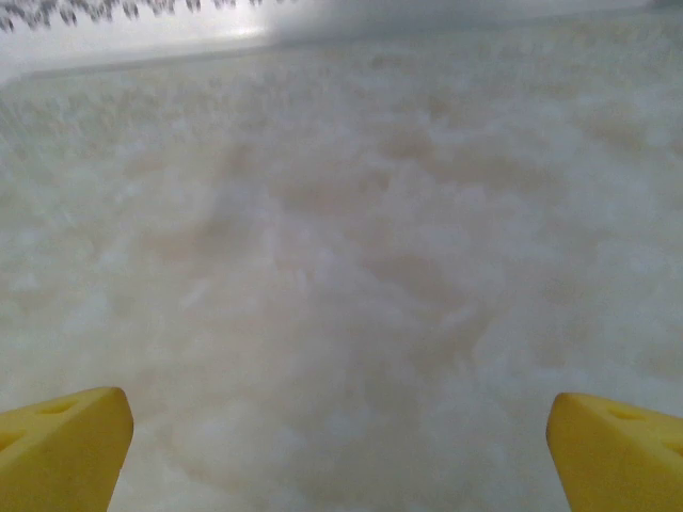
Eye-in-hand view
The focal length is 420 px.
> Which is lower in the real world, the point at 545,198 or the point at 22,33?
point at 545,198
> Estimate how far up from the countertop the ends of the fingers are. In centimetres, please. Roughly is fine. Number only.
6
